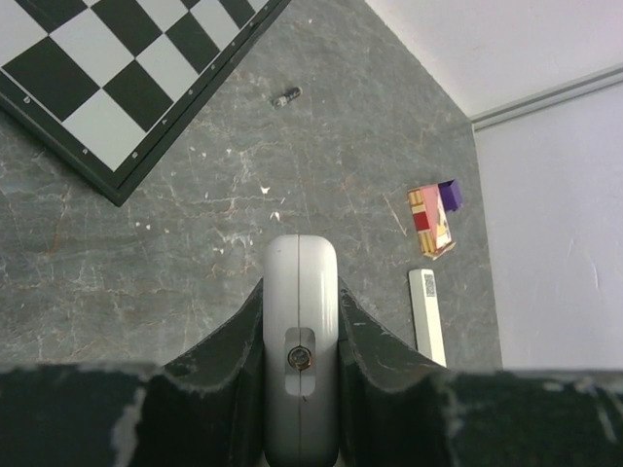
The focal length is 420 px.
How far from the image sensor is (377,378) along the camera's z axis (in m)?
0.066

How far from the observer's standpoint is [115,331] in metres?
0.245

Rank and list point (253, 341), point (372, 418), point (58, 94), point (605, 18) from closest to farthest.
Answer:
point (372, 418)
point (253, 341)
point (58, 94)
point (605, 18)

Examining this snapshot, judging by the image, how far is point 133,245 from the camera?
0.265m

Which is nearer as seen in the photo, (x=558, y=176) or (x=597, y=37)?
(x=597, y=37)

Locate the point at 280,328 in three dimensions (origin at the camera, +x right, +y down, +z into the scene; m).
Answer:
(-0.007, 0.021, 0.091)

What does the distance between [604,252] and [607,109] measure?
0.271 meters

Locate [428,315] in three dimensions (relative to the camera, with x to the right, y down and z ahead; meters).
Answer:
(0.144, 0.102, 0.519)

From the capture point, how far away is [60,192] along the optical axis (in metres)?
0.236

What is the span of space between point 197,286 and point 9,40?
0.176m

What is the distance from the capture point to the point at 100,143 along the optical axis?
0.783 feet

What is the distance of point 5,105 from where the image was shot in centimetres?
20.4

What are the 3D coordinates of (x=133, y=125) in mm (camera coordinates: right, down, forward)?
(-109, -67, 257)

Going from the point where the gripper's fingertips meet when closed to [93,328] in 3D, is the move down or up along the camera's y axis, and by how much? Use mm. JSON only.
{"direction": "down", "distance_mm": 35}

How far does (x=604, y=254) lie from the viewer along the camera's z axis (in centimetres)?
73.0

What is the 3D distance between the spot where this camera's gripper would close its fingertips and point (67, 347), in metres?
0.155

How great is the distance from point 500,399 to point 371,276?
443 mm

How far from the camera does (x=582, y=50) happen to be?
73.7cm

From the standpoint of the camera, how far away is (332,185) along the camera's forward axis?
1.463 ft

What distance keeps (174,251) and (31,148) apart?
102 millimetres

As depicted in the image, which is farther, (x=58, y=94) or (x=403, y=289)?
(x=403, y=289)

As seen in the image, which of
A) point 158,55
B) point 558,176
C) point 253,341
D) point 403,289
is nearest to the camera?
point 253,341

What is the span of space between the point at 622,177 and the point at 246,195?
0.722 meters

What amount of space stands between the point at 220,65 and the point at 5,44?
147 millimetres

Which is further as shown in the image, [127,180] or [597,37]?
[597,37]

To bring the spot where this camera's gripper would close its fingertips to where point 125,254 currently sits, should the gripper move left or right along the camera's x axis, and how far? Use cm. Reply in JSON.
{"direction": "left", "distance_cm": 11.2}

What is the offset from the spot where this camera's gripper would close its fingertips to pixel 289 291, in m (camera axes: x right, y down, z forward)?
(-0.002, -0.006, -0.057)
